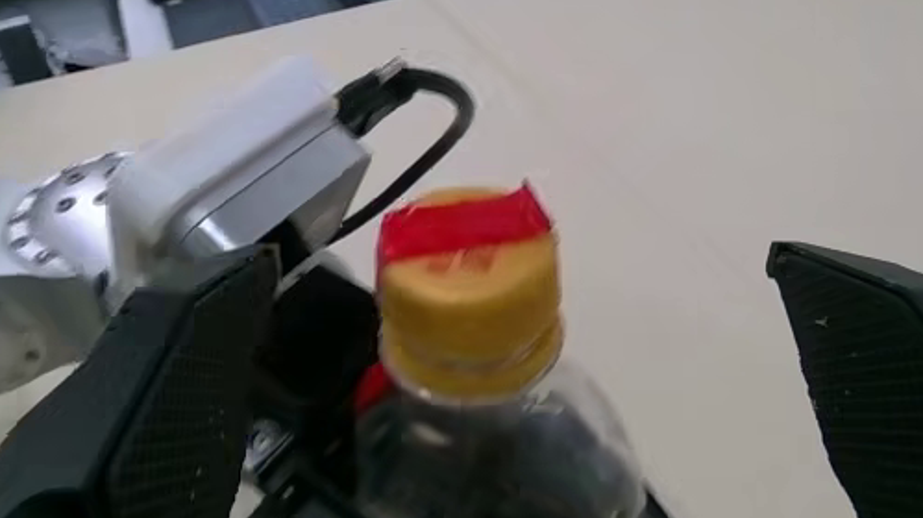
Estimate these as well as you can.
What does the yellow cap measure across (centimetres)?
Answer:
For the yellow cap, the width is 2.8 cm.
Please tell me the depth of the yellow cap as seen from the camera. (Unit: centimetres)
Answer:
In this image, the depth of the yellow cap is roughly 10.6 cm.
